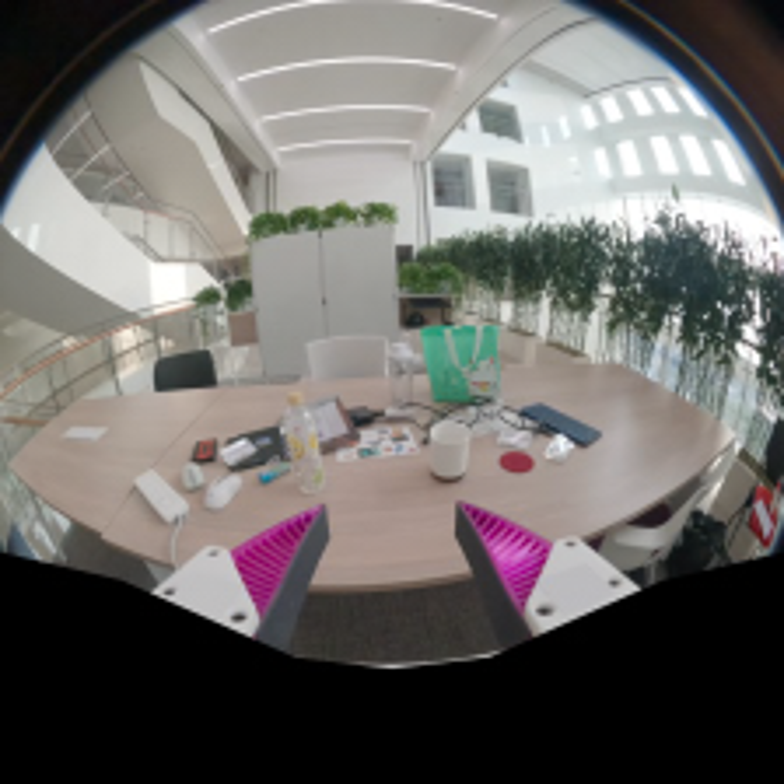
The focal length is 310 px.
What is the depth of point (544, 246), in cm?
305.3
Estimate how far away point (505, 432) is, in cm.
81.7
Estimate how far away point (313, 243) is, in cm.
292.6
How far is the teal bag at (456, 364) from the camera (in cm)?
104.5
